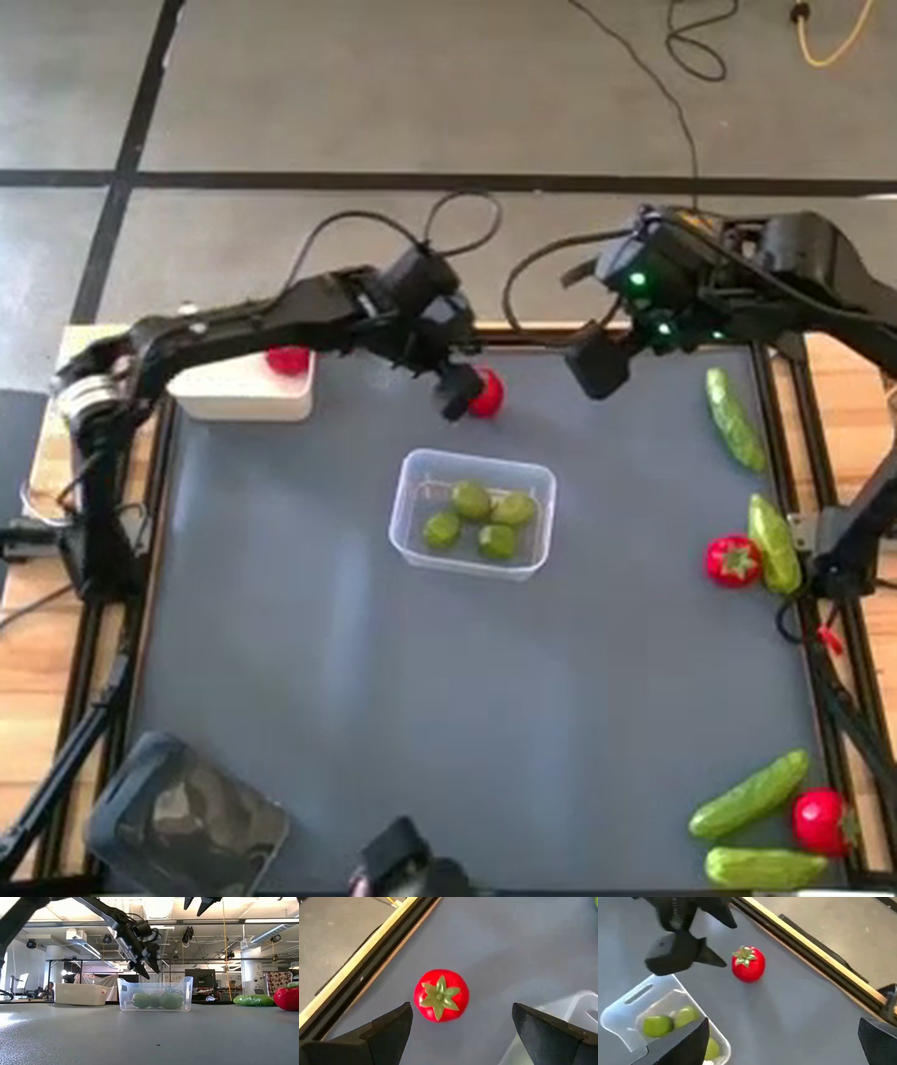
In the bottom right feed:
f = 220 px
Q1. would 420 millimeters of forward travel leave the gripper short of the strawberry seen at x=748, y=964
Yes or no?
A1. No.

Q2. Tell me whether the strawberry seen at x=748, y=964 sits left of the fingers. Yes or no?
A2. Yes.

